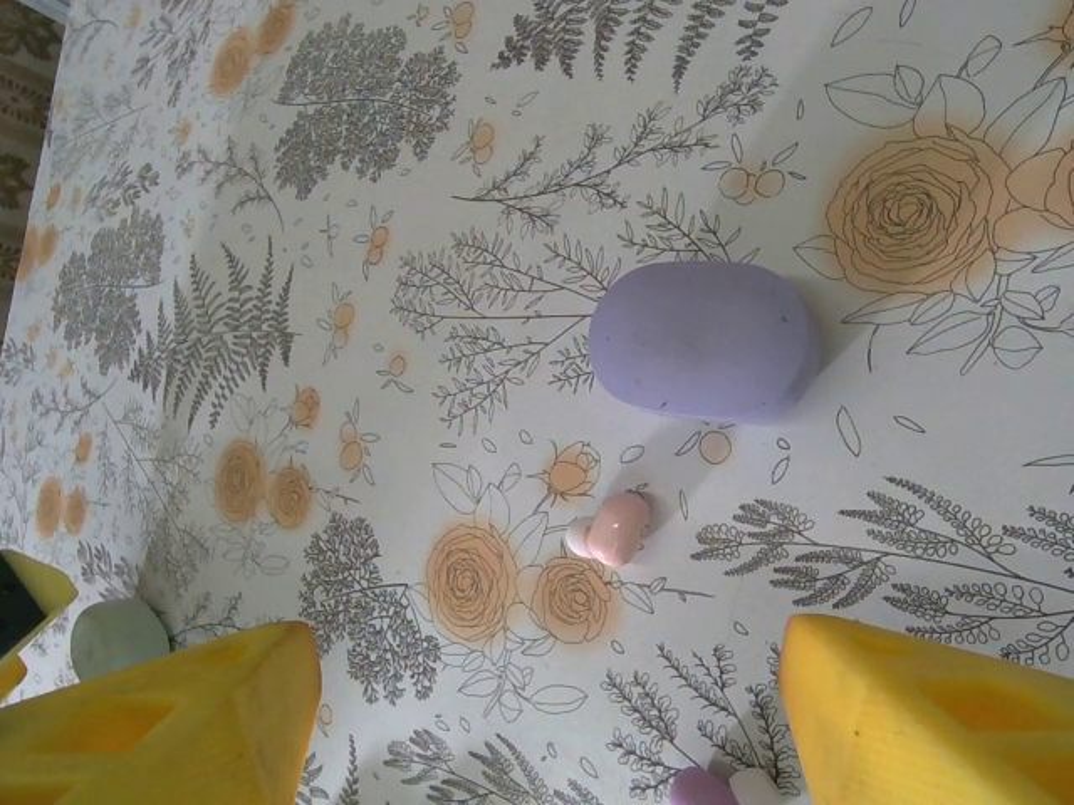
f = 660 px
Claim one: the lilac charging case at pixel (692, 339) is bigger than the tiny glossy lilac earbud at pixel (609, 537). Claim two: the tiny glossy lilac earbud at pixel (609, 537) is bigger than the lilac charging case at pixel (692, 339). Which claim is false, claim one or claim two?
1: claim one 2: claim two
2

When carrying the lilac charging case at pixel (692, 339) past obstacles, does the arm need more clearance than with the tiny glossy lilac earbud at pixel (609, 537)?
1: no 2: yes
2

